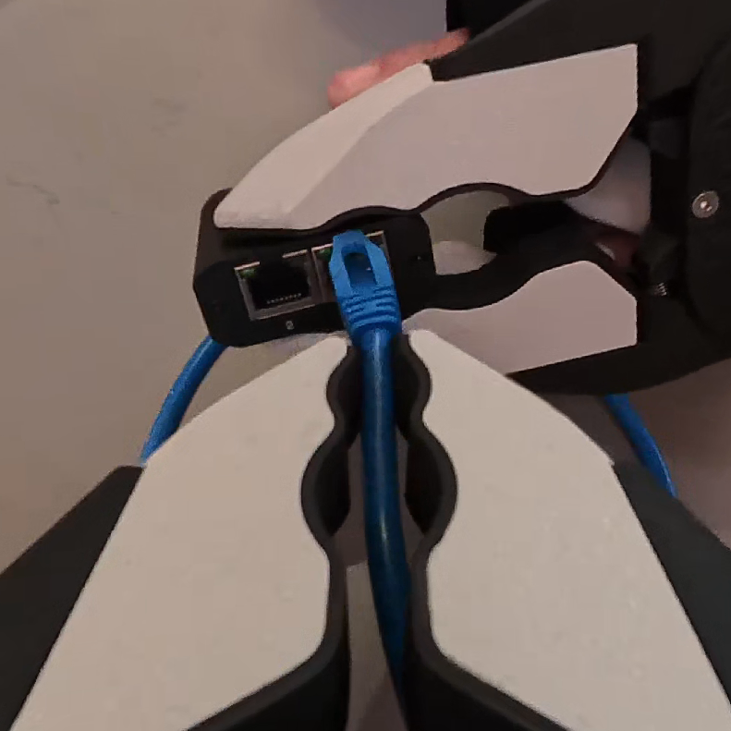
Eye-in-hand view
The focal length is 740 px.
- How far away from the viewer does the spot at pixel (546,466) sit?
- 94 millimeters
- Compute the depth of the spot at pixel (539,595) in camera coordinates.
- 75 millimeters
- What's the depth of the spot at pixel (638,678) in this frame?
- 66 millimeters
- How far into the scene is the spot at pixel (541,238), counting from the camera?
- 179 millimeters
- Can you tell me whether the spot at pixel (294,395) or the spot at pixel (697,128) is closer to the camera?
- The spot at pixel (294,395)
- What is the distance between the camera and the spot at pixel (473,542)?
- 82 millimeters
